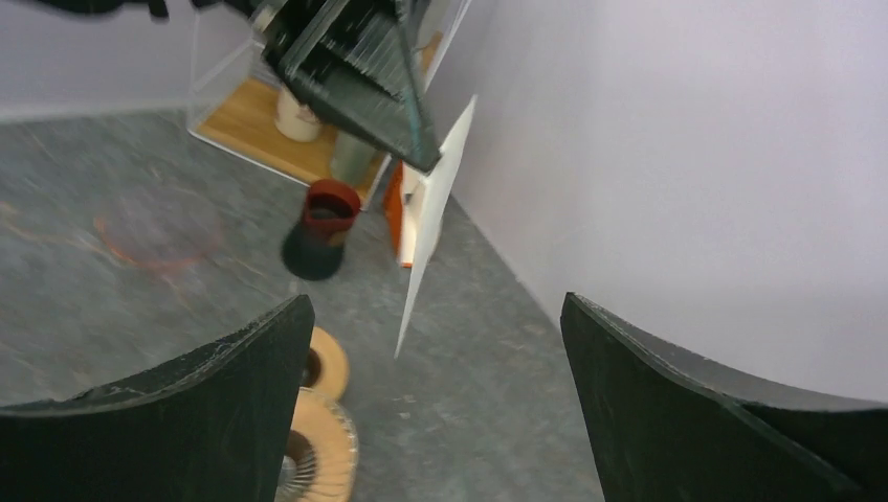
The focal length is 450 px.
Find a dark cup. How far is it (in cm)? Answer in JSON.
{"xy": [312, 251], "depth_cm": 60.6}
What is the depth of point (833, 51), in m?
0.472
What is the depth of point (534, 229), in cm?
80.4
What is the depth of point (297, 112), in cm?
73.4
